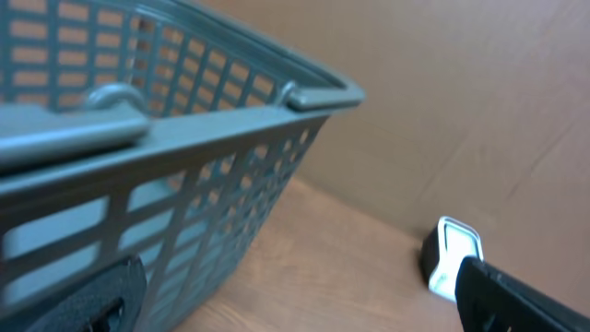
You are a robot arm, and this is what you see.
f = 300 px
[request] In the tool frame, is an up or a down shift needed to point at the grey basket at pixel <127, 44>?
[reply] up
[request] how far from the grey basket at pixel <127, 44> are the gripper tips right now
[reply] about 0.373 meters
